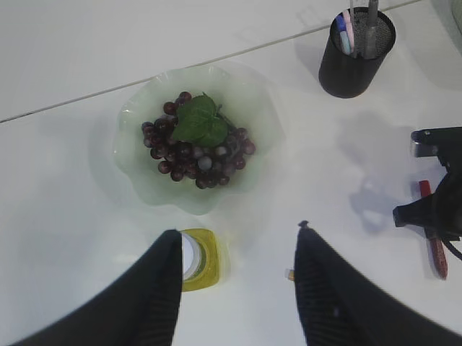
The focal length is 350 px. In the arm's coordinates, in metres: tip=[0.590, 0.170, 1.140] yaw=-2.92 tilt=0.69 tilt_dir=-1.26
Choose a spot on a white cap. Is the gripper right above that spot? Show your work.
White cap: at (191, 250)
Spot straight below the gripper: (252, 274)
Error right in the picture ≈ -0.048 m
Error up in the picture ≈ 0.015 m
Picture right, in the arm's axes = (cos(yaw), sin(yaw)) = (cos(-2.92), sin(-2.92)) = (-0.976, -0.220)
Picture up, in the arm's axes = (-sin(yaw), cos(yaw)) = (0.220, -0.976)
Move = error right × picture right + error up × picture up = -0.048 × (-0.976, -0.220) + 0.015 × (0.220, -0.976) = (0.050, -0.004) m
Target = tip + move = (0.590, 0.170) + (0.050, -0.004) = (0.640, 0.166) m
Length of the move = √(0.050² + (-0.004)²) = 0.050 m
Lined up (within 0.02 m)? 0.050 ≥ 0.02, so no
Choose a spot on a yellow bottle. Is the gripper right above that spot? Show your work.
Yellow bottle: at (203, 264)
Spot straight below the gripper: (252, 274)
Error right in the picture ≈ -0.044 m
Error up in the picture ≈ 0.006 m
Picture right, in the arm's axes = (cos(yaw), sin(yaw)) = (cos(-2.92), sin(-2.92)) = (-0.976, -0.220)
Picture up, in the arm's axes = (-sin(yaw), cos(yaw)) = (0.220, -0.976)
Move = error right × picture right + error up × picture up = -0.044 × (-0.976, -0.220) + 0.006 × (0.220, -0.976) = (0.044, 0.004) m
Target = tip + move = (0.590, 0.170) + (0.044, 0.004) = (0.634, 0.174) m
Length of the move = √(0.044² + 0.004²) = 0.044 m
Lined up (within 0.02 m)? 0.044 ≥ 0.02, so no
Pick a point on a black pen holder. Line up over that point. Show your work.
Black pen holder: at (345, 75)
Spot straight below the gripper: (252, 274)
Error right in the picture ≈ 0.130 m
Error up in the picture ≈ 0.265 m
Picture right, in the arm's axes = (cos(yaw), sin(yaw)) = (cos(-2.92), sin(-2.92)) = (-0.976, -0.220)
Picture up, in the arm's axes = (-sin(yaw), cos(yaw)) = (0.220, -0.976)
Move = error right × picture right + error up × picture up = 0.130 × (-0.976, -0.220) + 0.265 × (0.220, -0.976) = (-0.069, -0.287) m
Target = tip + move = (0.590, 0.170) + (-0.069, -0.287) = (0.521, -0.117) m
Length of the move = √((-0.069)² + (-0.287)²) = 0.295 m
Lined up to begin with (within 0.02 m)? 0.295 ≥ 0.02, so no
